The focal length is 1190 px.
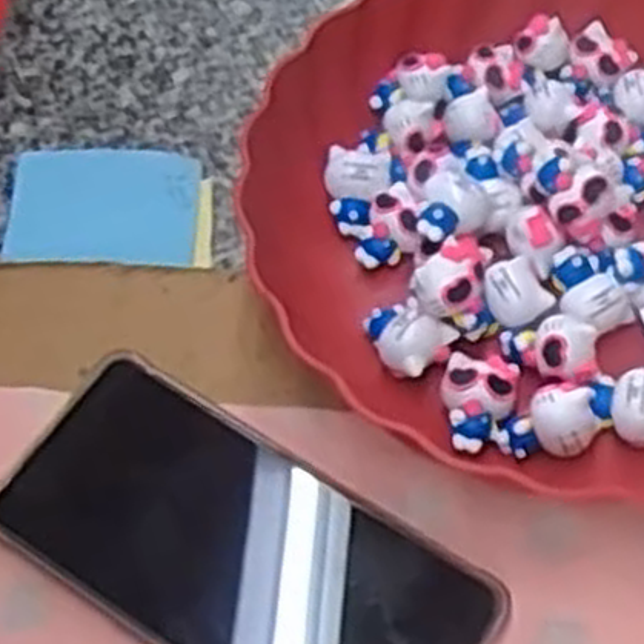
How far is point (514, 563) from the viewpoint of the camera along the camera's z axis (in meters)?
0.402

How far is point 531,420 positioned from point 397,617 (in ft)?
0.256

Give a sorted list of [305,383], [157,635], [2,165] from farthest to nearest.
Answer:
[2,165], [305,383], [157,635]

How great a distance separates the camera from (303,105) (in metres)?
0.458

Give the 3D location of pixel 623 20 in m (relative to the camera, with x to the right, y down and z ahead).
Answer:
(0.126, -0.126, 0.487)

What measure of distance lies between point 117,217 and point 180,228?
2.5 centimetres

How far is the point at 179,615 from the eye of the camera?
0.389 meters

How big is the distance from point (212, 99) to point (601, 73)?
0.539 feet

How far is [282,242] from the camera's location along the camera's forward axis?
0.441 m

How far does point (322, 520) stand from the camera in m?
0.400

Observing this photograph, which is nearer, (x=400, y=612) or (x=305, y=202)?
(x=400, y=612)

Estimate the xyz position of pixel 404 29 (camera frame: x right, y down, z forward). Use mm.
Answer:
(34, -119, 478)

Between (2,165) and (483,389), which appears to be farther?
(2,165)

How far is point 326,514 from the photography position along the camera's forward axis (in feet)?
1.315

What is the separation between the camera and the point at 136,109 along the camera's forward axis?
1.644ft

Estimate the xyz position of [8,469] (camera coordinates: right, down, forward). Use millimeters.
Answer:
(-106, 49, 410)

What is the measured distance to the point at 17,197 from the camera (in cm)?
47.8

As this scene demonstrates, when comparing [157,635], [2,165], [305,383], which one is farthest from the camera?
[2,165]

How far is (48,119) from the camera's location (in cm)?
49.7

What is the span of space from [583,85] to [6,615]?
302mm

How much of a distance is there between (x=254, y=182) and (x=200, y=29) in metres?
0.124

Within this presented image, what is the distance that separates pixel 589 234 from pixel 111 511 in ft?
0.646

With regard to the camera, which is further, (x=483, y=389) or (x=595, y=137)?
(x=595, y=137)
